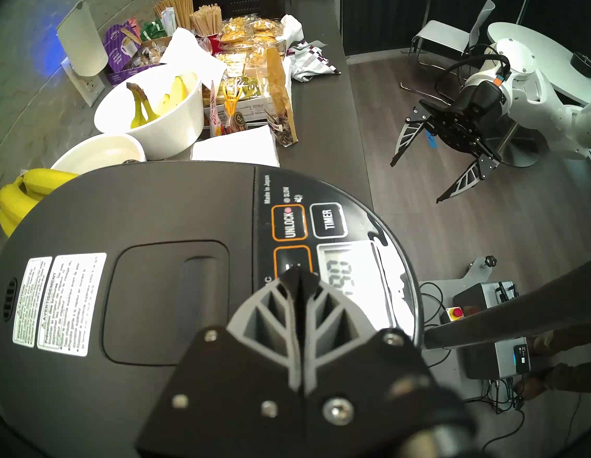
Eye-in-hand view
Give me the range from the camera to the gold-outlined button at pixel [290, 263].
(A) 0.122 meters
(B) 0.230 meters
(A)
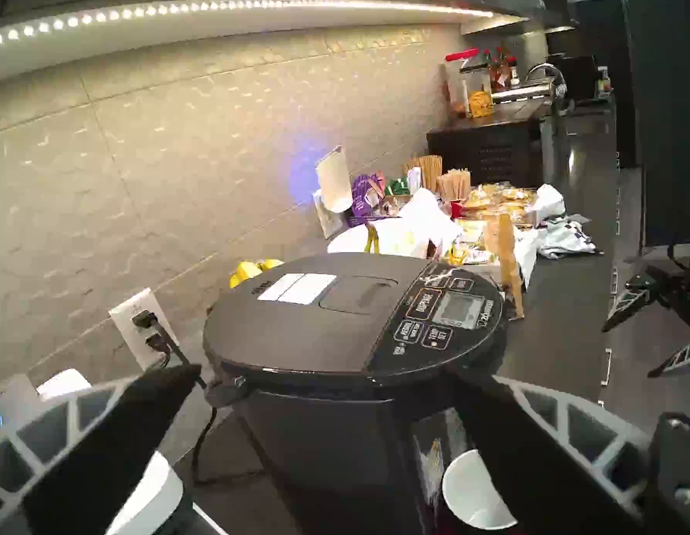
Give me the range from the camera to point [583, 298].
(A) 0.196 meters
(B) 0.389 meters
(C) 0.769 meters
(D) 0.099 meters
(C)
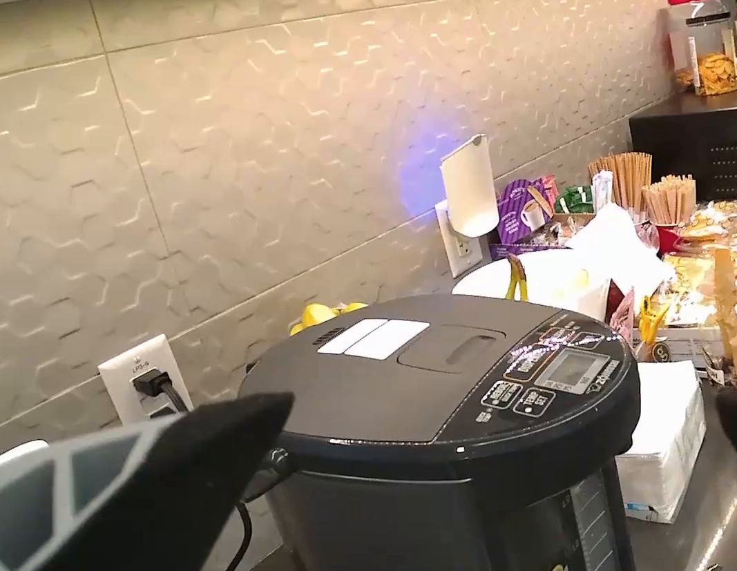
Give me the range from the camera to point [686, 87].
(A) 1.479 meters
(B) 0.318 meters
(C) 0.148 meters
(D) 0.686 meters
(A)
